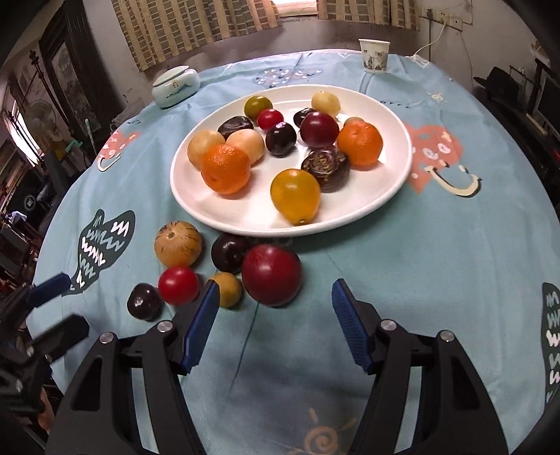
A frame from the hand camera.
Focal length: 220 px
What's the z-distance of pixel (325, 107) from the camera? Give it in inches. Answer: Estimated at 8.9in.
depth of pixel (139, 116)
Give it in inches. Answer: Approximately 18.0in.
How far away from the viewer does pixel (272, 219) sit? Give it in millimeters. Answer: Maybe 178mm.
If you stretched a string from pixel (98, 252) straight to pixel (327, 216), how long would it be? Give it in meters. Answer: Roughly 0.284m.
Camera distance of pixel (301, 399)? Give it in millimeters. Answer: Approximately 106mm.
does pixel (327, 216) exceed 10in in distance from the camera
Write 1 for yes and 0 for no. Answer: 0
